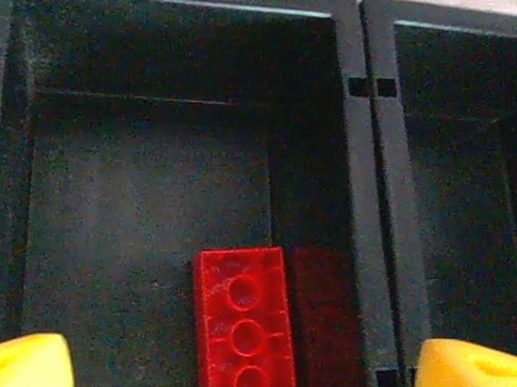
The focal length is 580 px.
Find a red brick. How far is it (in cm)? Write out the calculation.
Position in the image: (249, 362)
Edges: (199, 345), (291, 338)
Span in the image = √((291 - 199)² + (345 - 338)²) = 92 px
Physical span ≈ 3.3 cm
Distance from the camera = focal length × physical span / span in the image = 580 × 3.3 / 92 = 20.8 cm
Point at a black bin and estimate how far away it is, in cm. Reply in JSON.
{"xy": [2, 241], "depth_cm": 16.7}
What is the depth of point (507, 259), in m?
0.267
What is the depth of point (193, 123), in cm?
25.0
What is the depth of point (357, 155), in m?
0.179
